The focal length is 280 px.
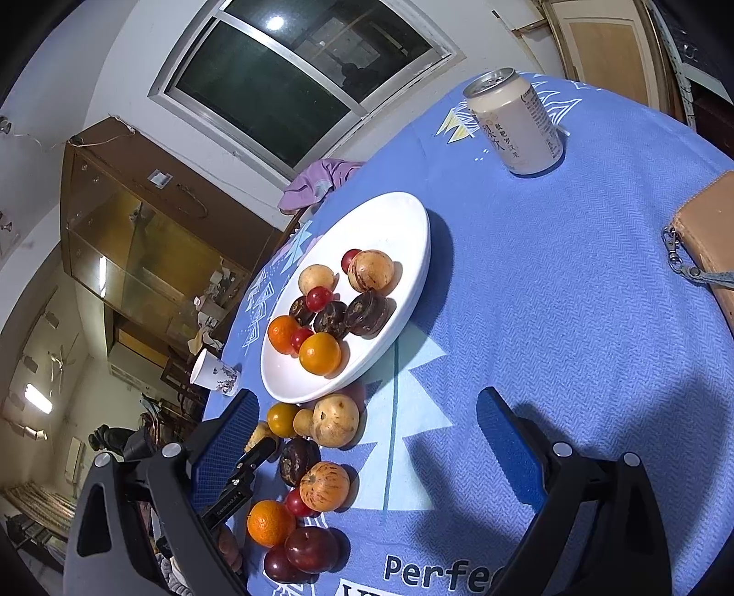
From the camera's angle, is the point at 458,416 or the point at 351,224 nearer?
the point at 458,416

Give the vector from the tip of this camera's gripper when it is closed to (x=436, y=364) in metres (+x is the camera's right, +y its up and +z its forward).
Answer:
(0.046, 0.000, 0.062)

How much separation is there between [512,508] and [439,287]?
0.564ft

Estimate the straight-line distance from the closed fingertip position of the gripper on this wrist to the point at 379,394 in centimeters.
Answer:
9.1

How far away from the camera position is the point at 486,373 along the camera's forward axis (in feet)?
0.519

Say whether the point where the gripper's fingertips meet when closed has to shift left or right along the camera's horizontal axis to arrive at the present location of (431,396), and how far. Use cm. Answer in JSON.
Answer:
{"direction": "right", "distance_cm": 4.0}

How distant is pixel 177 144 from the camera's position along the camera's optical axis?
1.092 metres

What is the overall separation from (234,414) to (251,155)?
5.354ft

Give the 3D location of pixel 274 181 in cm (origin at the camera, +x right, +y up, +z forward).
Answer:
(-52.1, 72.3, 138.0)

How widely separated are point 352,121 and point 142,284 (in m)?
1.599

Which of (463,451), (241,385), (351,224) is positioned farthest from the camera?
(241,385)

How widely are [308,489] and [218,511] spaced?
94mm

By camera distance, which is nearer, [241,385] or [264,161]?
[241,385]

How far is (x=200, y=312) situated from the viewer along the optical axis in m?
1.365

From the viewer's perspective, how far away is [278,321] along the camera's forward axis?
0.313 meters

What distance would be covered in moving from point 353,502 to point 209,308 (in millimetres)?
1485

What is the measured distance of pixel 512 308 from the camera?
166 millimetres

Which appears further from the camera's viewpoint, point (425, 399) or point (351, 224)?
point (351, 224)

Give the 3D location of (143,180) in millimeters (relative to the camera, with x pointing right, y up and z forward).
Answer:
(-1102, 647, 933)

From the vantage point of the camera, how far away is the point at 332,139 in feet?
4.249

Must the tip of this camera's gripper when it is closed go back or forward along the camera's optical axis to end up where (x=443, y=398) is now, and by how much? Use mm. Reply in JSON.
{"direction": "forward", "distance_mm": 43}

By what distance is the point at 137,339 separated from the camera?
3158 millimetres

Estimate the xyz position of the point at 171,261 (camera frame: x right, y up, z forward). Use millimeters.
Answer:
(-1107, 287, 1285)

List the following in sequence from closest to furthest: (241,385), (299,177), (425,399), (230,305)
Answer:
1. (425,399)
2. (241,385)
3. (299,177)
4. (230,305)

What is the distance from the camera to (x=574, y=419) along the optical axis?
0.104m

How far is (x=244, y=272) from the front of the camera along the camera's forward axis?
1296 mm

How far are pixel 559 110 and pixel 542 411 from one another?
0.960 ft
